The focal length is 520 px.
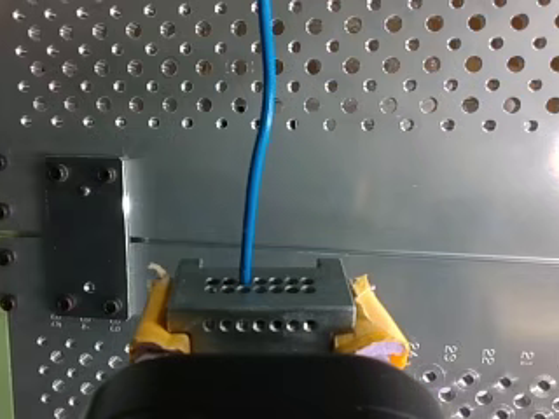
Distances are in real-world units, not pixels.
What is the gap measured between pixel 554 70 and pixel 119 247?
252 millimetres

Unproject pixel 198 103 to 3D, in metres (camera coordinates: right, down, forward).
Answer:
(-0.046, -0.059, 0.295)

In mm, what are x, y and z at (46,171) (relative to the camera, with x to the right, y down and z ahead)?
(-139, -22, 308)

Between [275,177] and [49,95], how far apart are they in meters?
0.141

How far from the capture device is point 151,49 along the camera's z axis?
0.295 meters

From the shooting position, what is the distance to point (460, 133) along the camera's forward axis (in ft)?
0.917

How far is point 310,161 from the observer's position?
0.956ft

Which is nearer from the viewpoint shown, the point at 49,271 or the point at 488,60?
the point at 488,60

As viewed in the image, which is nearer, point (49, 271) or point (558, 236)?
point (558, 236)

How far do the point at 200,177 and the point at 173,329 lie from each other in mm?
184

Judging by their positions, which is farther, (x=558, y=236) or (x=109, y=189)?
(x=109, y=189)

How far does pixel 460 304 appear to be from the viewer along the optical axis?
0.293m

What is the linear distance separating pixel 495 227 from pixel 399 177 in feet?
0.185

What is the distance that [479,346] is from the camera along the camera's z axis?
0.296 m

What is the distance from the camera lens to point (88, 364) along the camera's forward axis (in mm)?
330

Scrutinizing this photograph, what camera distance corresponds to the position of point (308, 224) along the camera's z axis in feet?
0.975

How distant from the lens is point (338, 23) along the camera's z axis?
0.913 ft
